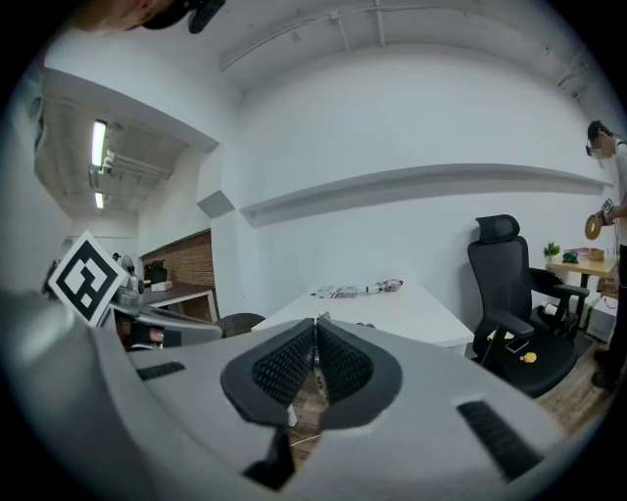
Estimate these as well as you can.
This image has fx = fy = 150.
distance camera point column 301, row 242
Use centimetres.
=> 114.2
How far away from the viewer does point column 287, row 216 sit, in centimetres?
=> 118.4
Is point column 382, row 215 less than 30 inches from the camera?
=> no
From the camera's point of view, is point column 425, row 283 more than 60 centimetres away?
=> yes
